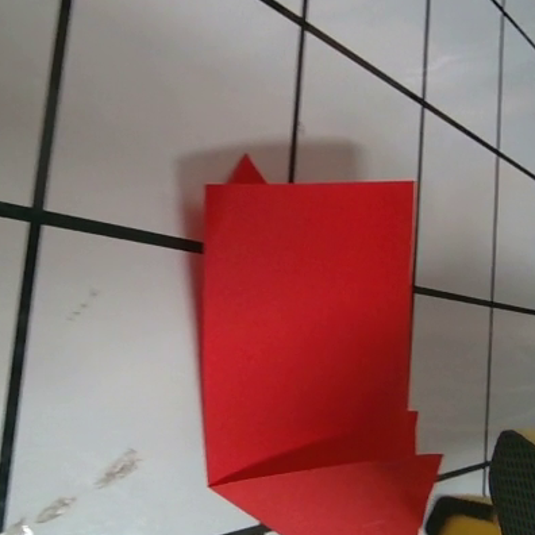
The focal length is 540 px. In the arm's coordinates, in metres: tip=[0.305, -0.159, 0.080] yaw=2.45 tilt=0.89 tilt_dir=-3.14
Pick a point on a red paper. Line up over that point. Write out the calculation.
Red paper: pixel (307, 303)
Going straight down, the gripper lands at: (52, 393)
Error right in the picture ≈ 0.087 m
Error up in the picture ≈ 0.024 m
Picture right, in the arm's axes = (cos(yaw), sin(yaw)) = (cos(2.45), sin(2.45)) = (-0.770, 0.638)
Picture up, in the arm's axes = (-sin(yaw), cos(yaw)) = (-0.638, -0.770)
Move = error right * picture right + error up * picture up = 0.087 * (-0.770, 0.638) + 0.024 * (-0.638, -0.770) = (-0.082, 0.037) m
New position = tip + move = (0.305, -0.159) + (-0.082, 0.037) = (0.223, -0.122) m
Length of the move = sqrt((-0.082)^2 + 0.037^2) = 0.090 m
Lined up before moving (within 0.02 m)? 0.090 >= 0.02, so no
